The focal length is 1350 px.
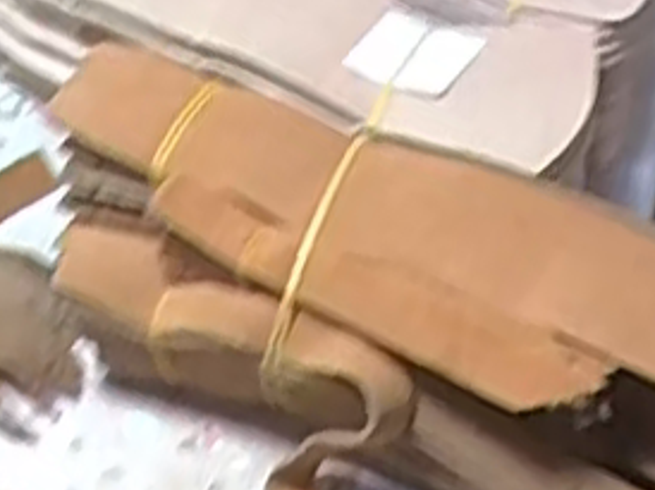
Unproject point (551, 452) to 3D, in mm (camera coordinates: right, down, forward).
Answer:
(58, 54, 362)

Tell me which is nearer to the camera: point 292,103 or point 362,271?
point 362,271

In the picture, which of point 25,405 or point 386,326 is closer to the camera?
point 386,326

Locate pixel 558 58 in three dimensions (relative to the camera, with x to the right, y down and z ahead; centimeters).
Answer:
(7.2, -5.8, 42.4)

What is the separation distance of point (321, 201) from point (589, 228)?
7.2 centimetres

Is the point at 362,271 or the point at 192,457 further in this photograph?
the point at 192,457

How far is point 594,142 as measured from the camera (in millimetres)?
466

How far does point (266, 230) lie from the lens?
0.376 metres

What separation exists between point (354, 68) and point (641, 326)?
133 mm

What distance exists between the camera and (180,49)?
0.439 meters

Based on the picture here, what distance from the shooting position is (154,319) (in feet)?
1.272

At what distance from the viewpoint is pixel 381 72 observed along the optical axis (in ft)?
1.394

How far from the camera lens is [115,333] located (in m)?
0.395

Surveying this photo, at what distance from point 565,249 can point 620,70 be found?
121 mm

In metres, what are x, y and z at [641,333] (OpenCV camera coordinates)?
(0.078, 0.022, 0.344)

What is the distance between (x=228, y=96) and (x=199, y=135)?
0.067 ft

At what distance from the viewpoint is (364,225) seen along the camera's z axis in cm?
36.9

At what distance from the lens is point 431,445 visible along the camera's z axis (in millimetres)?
371

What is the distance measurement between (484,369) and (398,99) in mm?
108

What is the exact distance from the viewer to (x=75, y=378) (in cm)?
43.0
